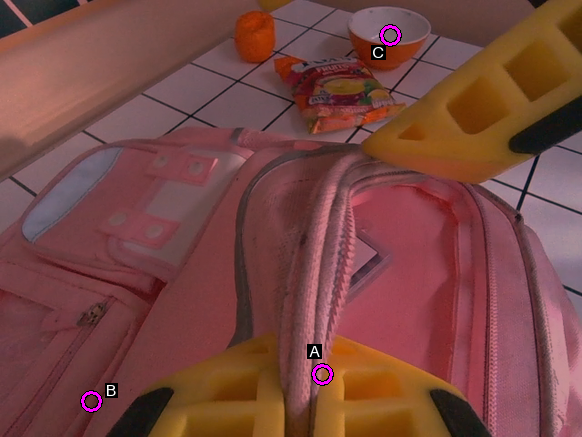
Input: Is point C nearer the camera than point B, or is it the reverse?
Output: Should be point B.
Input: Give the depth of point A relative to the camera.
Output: It's roughly 68 millimeters from the lens.
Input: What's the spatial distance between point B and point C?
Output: Estimated: 599 millimeters.
